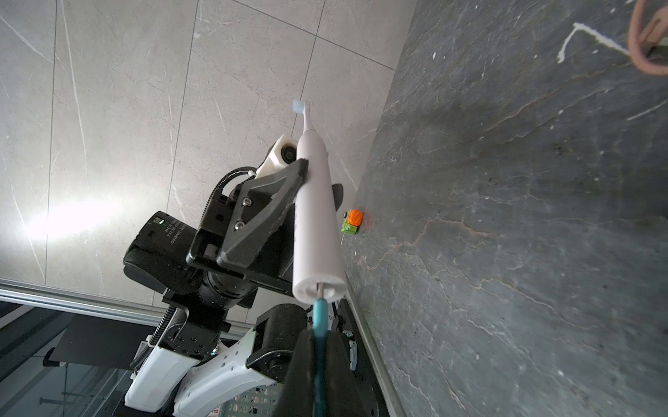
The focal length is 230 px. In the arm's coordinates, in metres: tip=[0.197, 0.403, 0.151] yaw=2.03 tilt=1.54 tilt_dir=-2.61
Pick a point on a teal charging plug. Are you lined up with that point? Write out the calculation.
Teal charging plug: pixel (320, 313)
Spot straight below the gripper: (582, 401)
Offset right in the picture ≈ 0.013 m (measured parallel to the ground, though from here the point appears left of the landing spot)
Offset up in the picture ≈ 0.003 m
Picture right, in the arm's axes = (cos(yaw), sin(yaw)) = (cos(2.03), sin(2.03)) = (-0.443, 0.896)
Picture up, in the arm's axes = (-sin(yaw), cos(yaw)) = (-0.896, -0.443)
Move = offset right × picture right + offset up × picture up = 0.013 × (-0.443, 0.896) + 0.003 × (-0.896, -0.443) = (-0.008, 0.010) m
Goal = tip + move = (0.197, 0.403) + (-0.008, 0.010) = (0.189, 0.413) m
Distance to move = √((-0.008)² + 0.010²) = 0.013 m
Lined up (within 0.02 m)? 0.013 < 0.02, so yes
